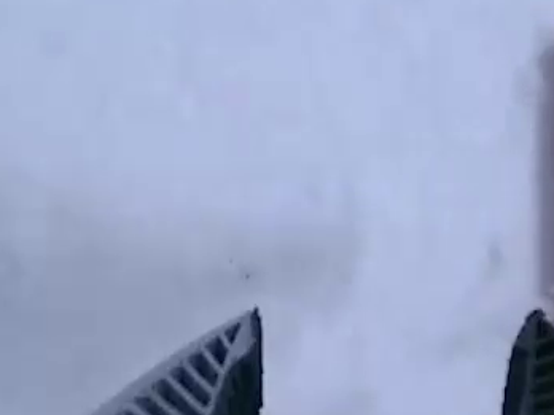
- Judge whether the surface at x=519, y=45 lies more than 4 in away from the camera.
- Yes.
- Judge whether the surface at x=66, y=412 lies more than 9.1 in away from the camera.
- No.
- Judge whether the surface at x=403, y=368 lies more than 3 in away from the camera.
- Yes.
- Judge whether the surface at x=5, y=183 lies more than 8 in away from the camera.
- No.
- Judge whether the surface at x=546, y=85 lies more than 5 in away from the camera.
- Yes.
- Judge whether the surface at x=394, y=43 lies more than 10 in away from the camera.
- No.
